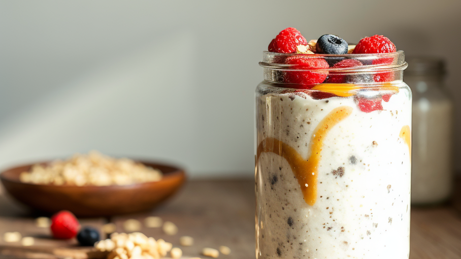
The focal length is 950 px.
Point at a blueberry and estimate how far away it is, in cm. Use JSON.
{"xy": [331, 44], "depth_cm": 50.5}
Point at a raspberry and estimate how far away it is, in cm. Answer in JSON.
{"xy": [306, 74], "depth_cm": 49.8}
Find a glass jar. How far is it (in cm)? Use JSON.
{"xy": [333, 178], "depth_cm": 49.9}
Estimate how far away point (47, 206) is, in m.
0.720
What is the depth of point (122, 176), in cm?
75.2
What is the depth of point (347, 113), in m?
0.497
